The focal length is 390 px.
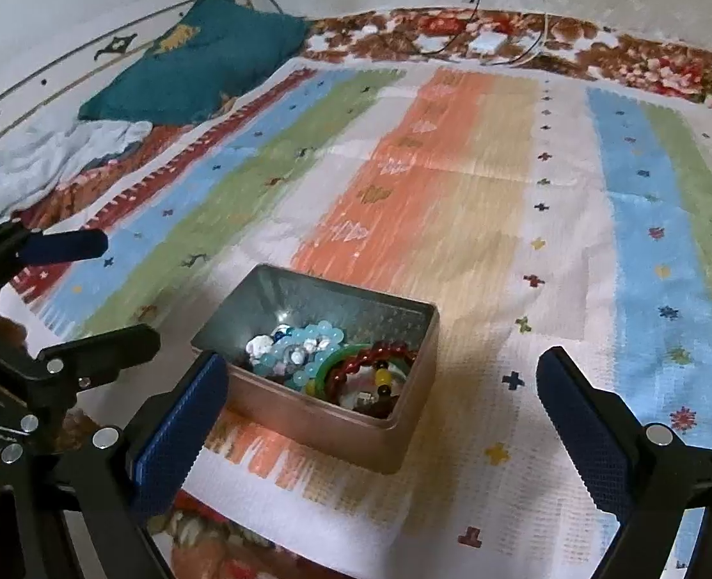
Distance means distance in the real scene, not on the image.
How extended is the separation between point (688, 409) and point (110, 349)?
34.8cm

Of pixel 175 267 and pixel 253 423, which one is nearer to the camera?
pixel 253 423

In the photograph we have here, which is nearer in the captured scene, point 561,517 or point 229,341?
point 561,517

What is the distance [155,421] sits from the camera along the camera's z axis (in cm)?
7.8

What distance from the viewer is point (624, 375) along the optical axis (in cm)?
23.9

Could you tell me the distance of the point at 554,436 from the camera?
21.9cm

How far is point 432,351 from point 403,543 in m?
0.122

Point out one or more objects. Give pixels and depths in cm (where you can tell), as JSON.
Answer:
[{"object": "light blue bead bracelet", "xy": [320, 339]}, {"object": "striped mat", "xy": [583, 227], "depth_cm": 35.8}, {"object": "dark red bead bracelet", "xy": [371, 362]}, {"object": "teal pillow", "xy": [199, 67], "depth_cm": 73.4}, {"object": "small open metal tin", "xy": [419, 342]}]

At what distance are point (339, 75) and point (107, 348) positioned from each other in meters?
0.820

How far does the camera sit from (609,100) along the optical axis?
1.857ft

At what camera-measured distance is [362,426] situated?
19.1 centimetres

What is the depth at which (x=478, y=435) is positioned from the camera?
0.229 m

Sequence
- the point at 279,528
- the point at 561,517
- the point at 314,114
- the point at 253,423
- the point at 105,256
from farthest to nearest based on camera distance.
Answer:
the point at 314,114
the point at 105,256
the point at 253,423
the point at 279,528
the point at 561,517

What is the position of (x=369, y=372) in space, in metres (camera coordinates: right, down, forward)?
(0.009, 0.062, 0.289)

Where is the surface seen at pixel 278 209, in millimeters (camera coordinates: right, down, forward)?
(-92, -92, 451)

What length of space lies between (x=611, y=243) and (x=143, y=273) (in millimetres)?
503

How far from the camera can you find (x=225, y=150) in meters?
0.594

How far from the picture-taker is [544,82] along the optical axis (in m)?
0.643
